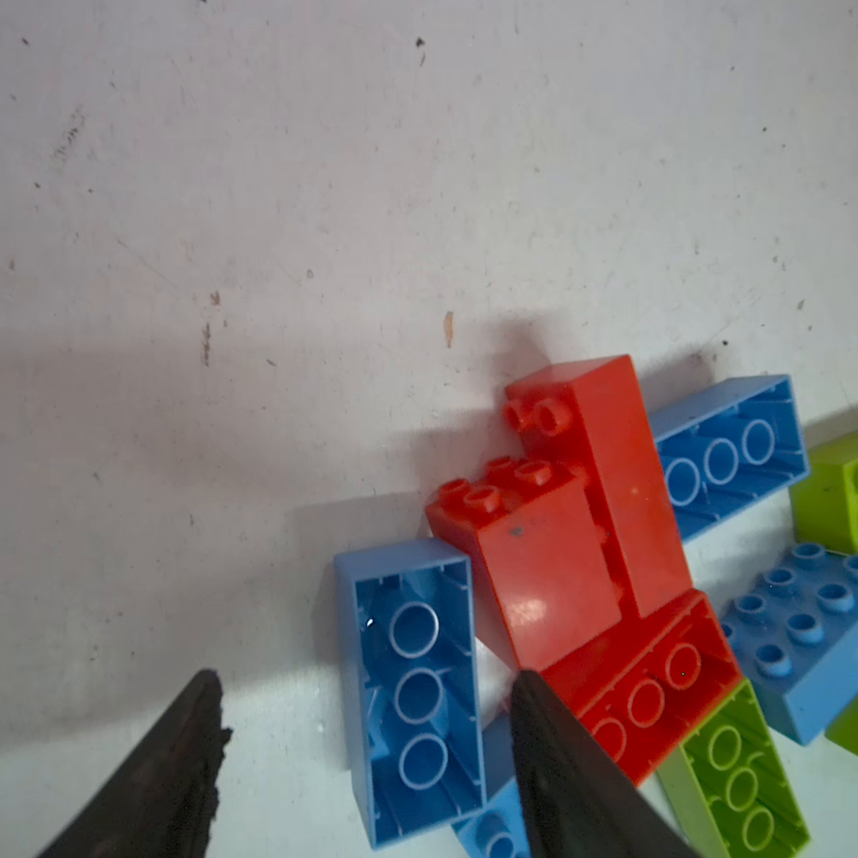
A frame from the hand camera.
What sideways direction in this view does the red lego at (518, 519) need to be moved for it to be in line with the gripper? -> left
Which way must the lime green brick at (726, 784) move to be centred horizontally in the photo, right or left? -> left
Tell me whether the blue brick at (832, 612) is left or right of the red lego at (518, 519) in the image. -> right
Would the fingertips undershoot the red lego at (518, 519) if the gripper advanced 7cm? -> no
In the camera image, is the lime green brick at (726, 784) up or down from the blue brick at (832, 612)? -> down
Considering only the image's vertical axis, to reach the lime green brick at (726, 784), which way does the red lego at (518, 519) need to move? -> down
